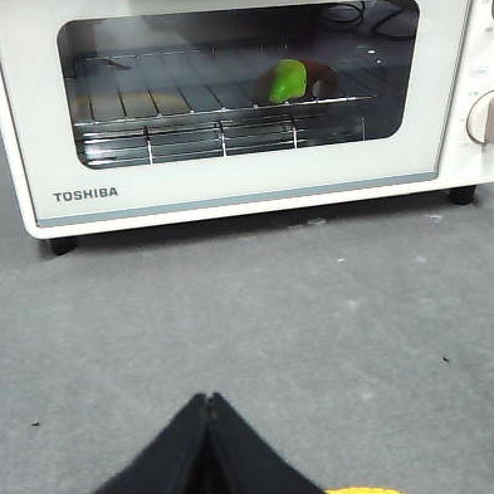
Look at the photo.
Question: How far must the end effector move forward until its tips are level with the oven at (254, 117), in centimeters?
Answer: 28.7 centimeters

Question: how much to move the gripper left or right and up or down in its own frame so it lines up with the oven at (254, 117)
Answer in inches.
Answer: 1.2 inches to the right; 2.0 inches up

